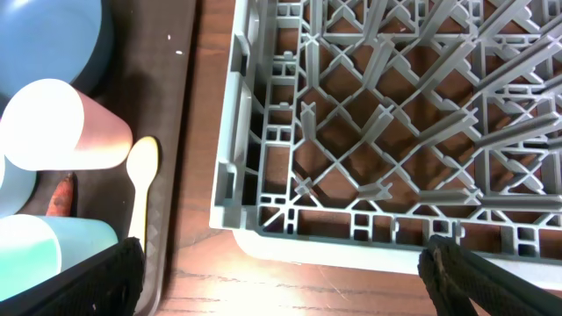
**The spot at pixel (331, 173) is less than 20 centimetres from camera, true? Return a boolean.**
False

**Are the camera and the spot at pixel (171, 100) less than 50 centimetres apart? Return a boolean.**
True

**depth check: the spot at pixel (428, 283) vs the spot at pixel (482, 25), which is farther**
The spot at pixel (482, 25).

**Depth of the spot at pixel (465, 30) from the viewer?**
27.3 centimetres.

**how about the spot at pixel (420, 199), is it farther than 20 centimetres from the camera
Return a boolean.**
True

